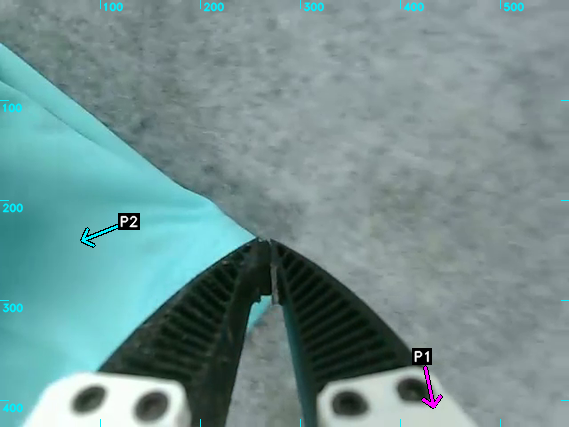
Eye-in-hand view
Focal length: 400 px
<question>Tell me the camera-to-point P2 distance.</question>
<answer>around 17.8 centimeters</answer>
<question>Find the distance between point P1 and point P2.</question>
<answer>around 15.7 centimeters</answer>
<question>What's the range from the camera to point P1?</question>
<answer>around 7.2 centimeters</answer>
